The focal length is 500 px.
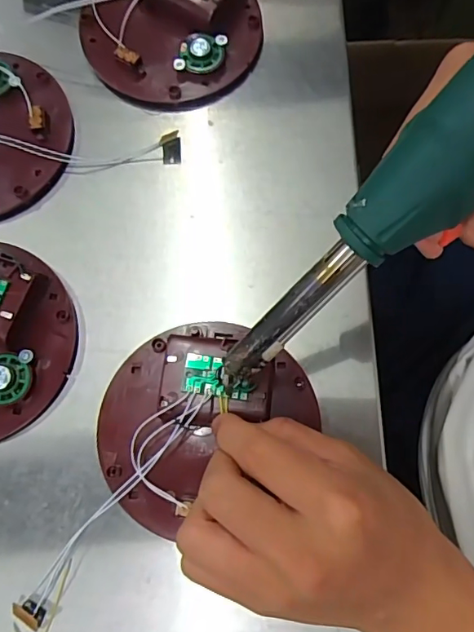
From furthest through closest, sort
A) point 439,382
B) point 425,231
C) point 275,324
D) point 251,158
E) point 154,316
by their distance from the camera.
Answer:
point 439,382
point 251,158
point 154,316
point 275,324
point 425,231

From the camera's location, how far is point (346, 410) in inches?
15.56

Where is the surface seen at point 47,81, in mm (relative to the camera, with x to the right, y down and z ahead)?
(-125, -154, 357)

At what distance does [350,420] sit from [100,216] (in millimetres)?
239

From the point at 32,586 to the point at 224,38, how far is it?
361mm

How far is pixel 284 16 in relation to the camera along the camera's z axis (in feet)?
5.394

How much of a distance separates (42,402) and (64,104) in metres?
0.198

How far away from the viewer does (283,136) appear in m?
0.347

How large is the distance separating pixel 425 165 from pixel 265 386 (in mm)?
138

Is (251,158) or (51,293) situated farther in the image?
(251,158)

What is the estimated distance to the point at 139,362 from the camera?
29.3 cm

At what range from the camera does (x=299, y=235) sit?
1.047ft

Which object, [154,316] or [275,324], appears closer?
[275,324]

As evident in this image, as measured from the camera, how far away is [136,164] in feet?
1.116

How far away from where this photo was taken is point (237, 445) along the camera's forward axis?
224 millimetres

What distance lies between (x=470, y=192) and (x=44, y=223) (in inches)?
9.93

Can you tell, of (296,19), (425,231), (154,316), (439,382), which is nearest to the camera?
(425,231)

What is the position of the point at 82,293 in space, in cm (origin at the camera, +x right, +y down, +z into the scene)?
(-9.3, -1.2, 31.5)

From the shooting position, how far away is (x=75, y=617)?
261 millimetres

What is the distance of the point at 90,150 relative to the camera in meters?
0.344

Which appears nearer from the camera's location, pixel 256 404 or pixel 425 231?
pixel 425 231

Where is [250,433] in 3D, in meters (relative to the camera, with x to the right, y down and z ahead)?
(0.006, 0.054, 0.223)

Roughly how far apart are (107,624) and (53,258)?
21.3cm
